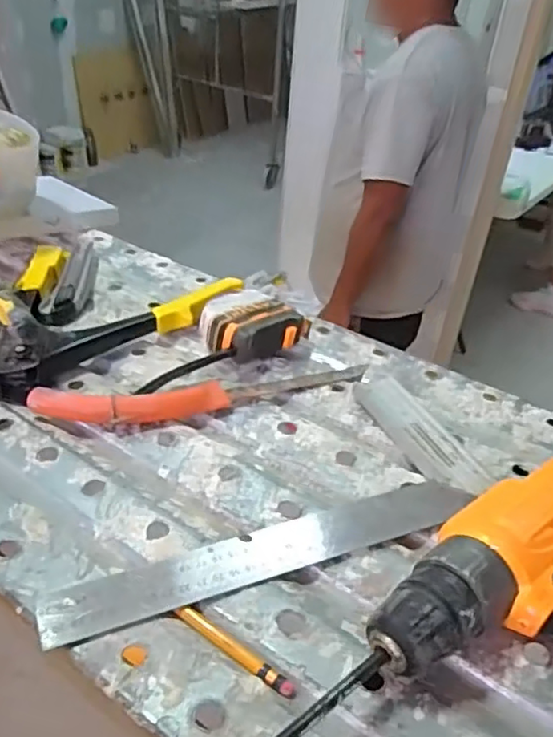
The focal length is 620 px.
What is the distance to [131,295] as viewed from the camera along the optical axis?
2.053ft

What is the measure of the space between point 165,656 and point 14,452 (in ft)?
0.643

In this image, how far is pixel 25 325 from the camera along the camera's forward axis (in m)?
0.425

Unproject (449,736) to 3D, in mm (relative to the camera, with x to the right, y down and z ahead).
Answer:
(81, 173, 281)

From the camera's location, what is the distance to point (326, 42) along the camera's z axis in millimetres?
2465

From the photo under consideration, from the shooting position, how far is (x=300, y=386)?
1.671ft

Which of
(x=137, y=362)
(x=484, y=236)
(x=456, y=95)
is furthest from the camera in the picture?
(x=484, y=236)

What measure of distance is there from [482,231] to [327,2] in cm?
98.0

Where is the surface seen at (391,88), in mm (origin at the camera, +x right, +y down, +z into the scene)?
(231, -567, 1388)

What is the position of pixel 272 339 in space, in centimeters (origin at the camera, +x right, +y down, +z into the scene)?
(-0.5, -2.2, 53.1)

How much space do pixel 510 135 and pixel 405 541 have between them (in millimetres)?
2122

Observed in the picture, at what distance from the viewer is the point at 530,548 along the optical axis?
321mm

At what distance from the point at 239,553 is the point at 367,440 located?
0.498 ft

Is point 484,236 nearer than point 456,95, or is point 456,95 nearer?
point 456,95

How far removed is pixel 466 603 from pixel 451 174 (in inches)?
56.22

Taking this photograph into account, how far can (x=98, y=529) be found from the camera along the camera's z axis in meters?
0.370

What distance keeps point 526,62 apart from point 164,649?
225.7 centimetres

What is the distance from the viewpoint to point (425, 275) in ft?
5.586

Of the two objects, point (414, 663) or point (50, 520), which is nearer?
point (414, 663)

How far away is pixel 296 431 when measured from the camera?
46.3cm

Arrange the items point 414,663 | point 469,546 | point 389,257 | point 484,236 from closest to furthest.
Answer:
1. point 414,663
2. point 469,546
3. point 389,257
4. point 484,236

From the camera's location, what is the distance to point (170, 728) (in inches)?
10.76

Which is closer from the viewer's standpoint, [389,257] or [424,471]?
[424,471]
